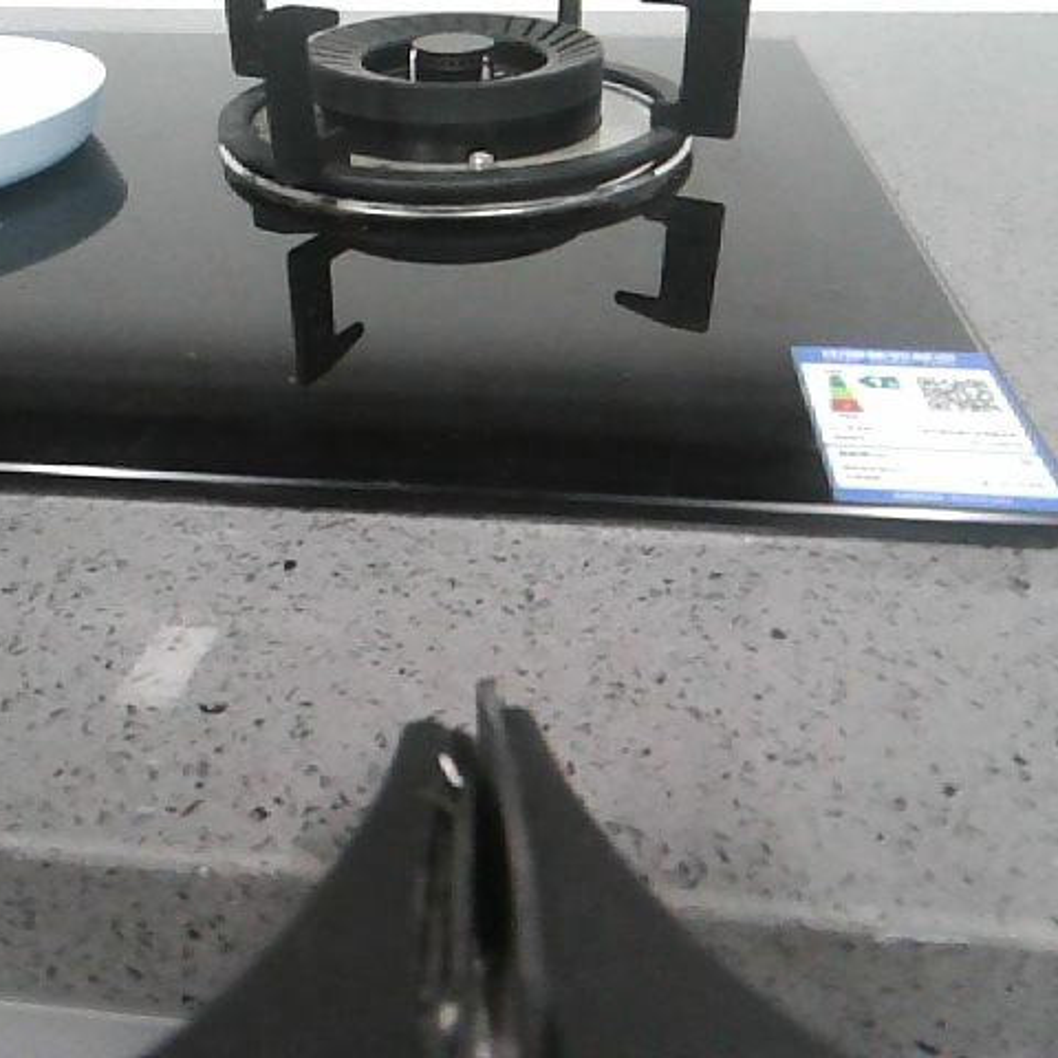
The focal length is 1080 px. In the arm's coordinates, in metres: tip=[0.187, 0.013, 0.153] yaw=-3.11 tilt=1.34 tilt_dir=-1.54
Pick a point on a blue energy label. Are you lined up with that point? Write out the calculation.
Blue energy label: at (933, 428)
Going straight down, the gripper lands at: (491, 1016)
Error right in the picture ≈ 0.100 m
Error up in the picture ≈ 0.126 m
Picture right, in the arm's axes = (cos(yaw), sin(yaw)) = (cos(-3.11), sin(-3.11)) = (-1.000, -0.032)
Picture up, in the arm's axes = (-sin(yaw), cos(yaw)) = (0.032, -1.000)
Move = error right × picture right + error up × picture up = 0.100 × (-1.000, -0.032) + 0.126 × (0.032, -1.000) = (-0.096, -0.129) m
Target = tip + move = (0.187, 0.013) + (-0.096, -0.129) = (0.091, -0.116) m
Length of the move = √((-0.096)² + (-0.129)²) = 0.161 m
Lined up (within 0.02 m)? 0.161 ≥ 0.02, so no
